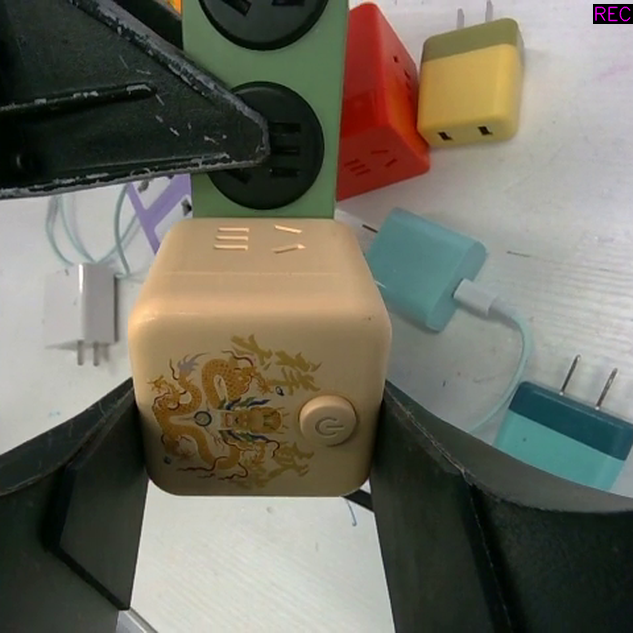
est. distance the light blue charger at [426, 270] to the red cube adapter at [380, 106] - 7 cm.
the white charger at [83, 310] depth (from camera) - 36 cm.
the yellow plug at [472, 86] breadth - 4 cm.
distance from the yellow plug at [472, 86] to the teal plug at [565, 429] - 15 cm.
